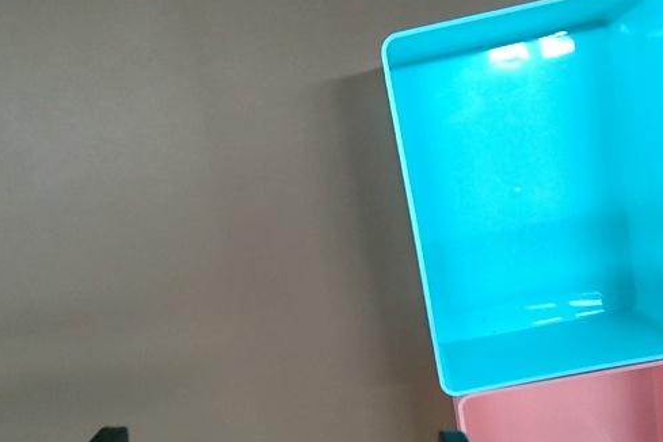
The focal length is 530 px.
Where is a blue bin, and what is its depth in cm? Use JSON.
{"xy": [544, 113], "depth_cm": 52.4}
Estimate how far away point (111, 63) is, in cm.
52.8
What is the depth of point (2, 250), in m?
0.567
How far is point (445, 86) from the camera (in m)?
0.522
